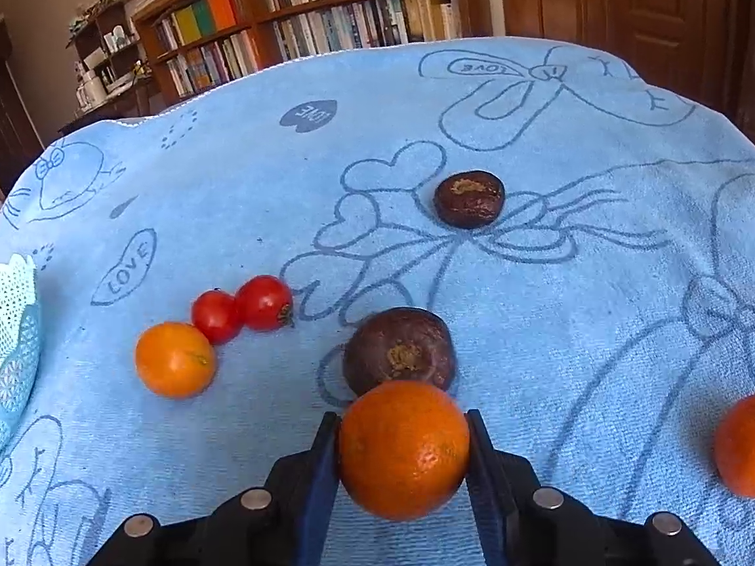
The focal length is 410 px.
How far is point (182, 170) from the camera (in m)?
0.348
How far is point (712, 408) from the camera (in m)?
0.128
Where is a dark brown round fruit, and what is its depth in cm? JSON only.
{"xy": [403, 343], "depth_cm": 14.7}
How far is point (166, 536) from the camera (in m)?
0.067
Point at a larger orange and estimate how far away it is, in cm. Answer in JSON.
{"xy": [174, 352], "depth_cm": 16.0}
